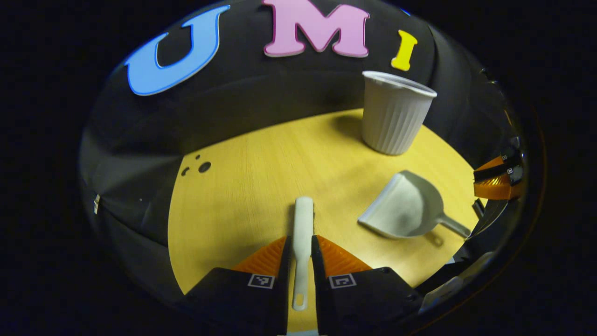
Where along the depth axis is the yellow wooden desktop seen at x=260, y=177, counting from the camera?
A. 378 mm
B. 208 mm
A.
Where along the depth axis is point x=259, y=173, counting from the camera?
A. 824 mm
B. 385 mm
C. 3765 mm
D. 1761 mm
B.
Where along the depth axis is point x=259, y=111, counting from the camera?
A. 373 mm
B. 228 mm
A.
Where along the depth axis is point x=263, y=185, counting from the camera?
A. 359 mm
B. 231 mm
A.
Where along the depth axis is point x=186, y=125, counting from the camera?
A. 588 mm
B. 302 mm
B.
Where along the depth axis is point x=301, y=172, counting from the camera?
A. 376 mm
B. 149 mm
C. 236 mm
A.
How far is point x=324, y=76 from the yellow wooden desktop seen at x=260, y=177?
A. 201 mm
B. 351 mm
B.
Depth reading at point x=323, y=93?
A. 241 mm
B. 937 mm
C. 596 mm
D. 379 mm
D.
